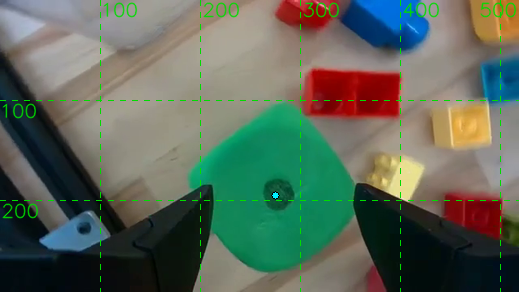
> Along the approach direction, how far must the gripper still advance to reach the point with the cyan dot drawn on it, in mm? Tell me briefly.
About 25 millimeters, forward only.
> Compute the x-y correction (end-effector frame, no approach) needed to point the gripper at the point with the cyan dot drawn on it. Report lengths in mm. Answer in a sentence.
Translate 3 millimeters left and 15 millimeters down.
